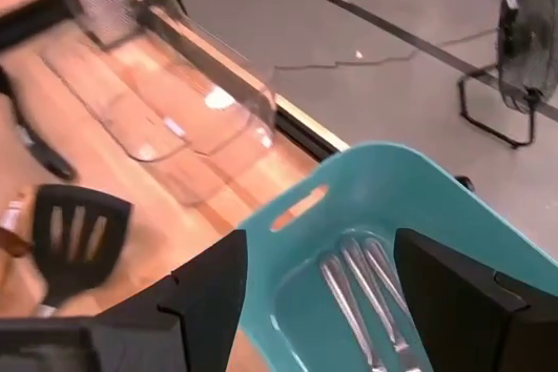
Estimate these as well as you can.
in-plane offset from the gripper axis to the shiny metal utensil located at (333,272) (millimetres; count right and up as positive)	[28, -144]
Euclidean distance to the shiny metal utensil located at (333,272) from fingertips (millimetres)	238
